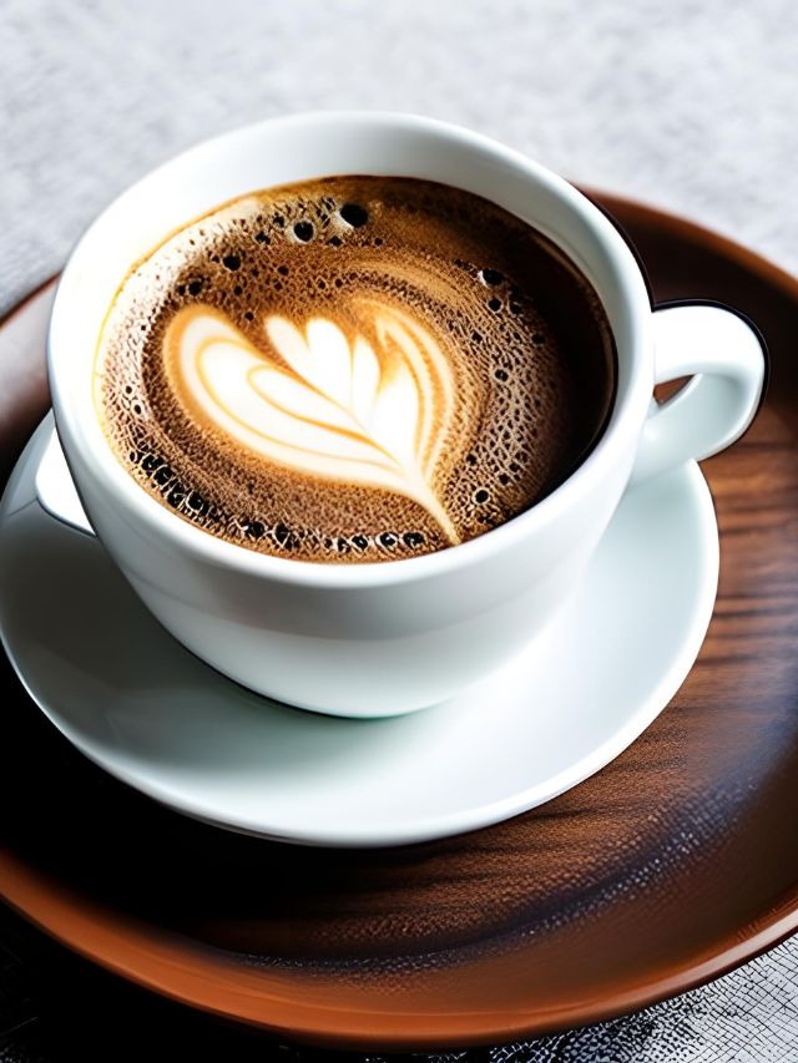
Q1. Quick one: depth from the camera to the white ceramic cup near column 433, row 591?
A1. About 31.0 centimetres

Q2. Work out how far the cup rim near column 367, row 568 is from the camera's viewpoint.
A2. About 30.7 centimetres

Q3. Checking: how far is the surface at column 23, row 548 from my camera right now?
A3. About 36.1 centimetres

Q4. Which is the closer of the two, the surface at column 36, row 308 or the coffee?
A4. The coffee

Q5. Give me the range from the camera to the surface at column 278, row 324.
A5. About 35.3 centimetres

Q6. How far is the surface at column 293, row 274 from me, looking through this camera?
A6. About 36.2 centimetres

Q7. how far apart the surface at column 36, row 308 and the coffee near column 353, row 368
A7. About 8.2 centimetres

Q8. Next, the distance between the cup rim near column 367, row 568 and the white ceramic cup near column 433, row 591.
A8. About 1.0 centimetres

